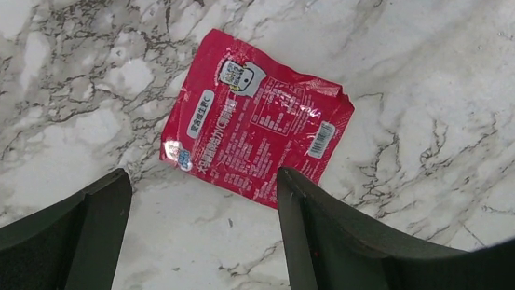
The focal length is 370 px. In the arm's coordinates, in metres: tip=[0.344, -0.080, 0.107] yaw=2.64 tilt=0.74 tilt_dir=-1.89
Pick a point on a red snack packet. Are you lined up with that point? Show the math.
Red snack packet: at (249, 117)
Going straight down, the gripper lands at: (228, 141)
Offset right in the picture ~ 0.012 m
Offset up in the picture ~ 0.015 m
Picture right, in the arm's axes = (cos(yaw), sin(yaw)) = (cos(2.64), sin(2.64)) = (-0.877, 0.481)
Picture up, in the arm's axes = (-sin(yaw), cos(yaw)) = (-0.481, -0.877)
Move = offset right * picture right + offset up * picture up = 0.012 * (-0.877, 0.481) + 0.015 * (-0.481, -0.877) = (-0.018, -0.007) m
Target = tip + move = (0.344, -0.080) + (-0.018, -0.007) = (0.326, -0.087) m
Length of the move = sqrt((-0.018)**2 + (-0.007)**2) = 0.019 m
Lined up (within 0.02 m)? 0.019 < 0.02, so yes
